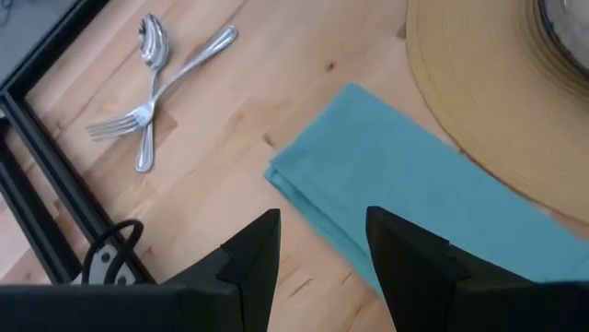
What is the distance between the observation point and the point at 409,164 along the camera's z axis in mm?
243

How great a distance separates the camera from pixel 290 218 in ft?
0.874

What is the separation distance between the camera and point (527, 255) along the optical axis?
20.5cm

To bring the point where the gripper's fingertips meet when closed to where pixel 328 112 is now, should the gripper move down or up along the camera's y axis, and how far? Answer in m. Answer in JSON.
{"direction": "up", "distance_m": 0.070}

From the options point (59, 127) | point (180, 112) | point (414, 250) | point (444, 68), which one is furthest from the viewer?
point (59, 127)

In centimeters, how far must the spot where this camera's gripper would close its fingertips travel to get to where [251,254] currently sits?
4.6

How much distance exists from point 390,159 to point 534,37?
15.8 centimetres

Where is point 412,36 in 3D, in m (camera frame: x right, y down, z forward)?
(0.108, -0.124, 0.276)

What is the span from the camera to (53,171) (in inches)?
13.15

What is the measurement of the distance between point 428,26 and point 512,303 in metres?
0.291

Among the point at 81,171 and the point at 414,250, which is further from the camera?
the point at 81,171

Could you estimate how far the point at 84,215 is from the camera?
12.09 inches

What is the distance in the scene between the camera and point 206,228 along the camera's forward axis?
0.285 metres

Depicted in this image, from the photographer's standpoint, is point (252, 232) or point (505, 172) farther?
point (505, 172)

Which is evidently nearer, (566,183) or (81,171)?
(566,183)

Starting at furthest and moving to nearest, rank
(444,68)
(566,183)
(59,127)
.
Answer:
(59,127)
(444,68)
(566,183)

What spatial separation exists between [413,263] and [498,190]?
0.195 meters

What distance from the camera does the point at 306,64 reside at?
301mm

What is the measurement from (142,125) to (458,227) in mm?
326

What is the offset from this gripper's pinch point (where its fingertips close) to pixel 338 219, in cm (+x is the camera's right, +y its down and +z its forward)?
(2.3, 2.1, 13.2)

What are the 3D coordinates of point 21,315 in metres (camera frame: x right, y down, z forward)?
(-0.032, 0.017, 0.035)

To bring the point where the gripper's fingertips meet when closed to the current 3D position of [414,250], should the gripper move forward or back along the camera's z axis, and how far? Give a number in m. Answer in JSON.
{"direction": "back", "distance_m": 0.039}

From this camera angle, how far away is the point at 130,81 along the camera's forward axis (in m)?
0.358

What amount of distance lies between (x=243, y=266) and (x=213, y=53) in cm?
31.7

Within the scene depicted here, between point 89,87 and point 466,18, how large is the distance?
0.431m

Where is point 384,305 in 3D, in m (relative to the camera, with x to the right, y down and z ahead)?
(0.068, 0.106, 0.230)

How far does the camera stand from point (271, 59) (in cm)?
31.3
